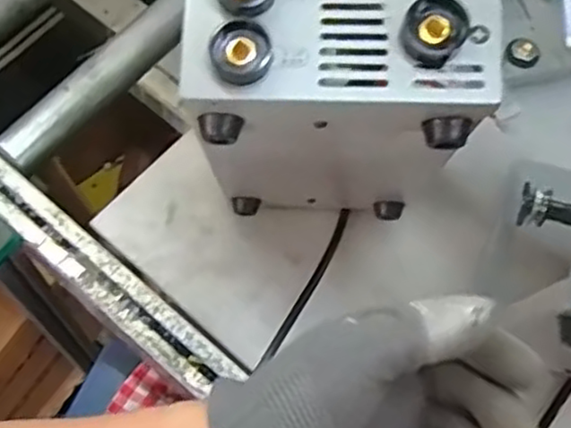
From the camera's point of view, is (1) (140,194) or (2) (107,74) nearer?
(1) (140,194)

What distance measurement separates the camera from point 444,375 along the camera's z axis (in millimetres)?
316

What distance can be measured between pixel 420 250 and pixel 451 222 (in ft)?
0.117

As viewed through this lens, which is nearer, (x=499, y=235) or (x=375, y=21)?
(x=375, y=21)

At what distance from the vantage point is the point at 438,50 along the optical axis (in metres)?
0.349

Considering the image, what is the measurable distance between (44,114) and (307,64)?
1.303ft

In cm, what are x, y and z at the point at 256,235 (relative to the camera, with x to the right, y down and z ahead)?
(-2.7, 1.9, 60.9)

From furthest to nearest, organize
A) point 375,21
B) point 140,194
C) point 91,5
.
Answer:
1. point 91,5
2. point 140,194
3. point 375,21

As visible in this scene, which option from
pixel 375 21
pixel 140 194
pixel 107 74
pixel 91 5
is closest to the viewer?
pixel 375 21

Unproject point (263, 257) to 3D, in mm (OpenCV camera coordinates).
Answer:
(-21, 38, 609)

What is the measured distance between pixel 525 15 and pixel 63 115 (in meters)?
0.461

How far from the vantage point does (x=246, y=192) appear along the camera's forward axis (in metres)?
0.597

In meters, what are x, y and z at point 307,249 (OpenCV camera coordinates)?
(0.017, 0.031, 0.613)

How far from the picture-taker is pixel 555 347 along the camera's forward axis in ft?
1.848

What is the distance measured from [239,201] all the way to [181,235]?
0.210 feet

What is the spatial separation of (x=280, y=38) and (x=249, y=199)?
250mm

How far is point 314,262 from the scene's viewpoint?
2.001ft

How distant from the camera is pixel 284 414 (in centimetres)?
26.4

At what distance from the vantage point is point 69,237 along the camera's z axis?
59.3 centimetres

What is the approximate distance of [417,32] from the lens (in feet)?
1.144

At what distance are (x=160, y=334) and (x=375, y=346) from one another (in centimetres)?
33.3

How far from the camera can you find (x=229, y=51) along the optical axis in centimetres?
34.2
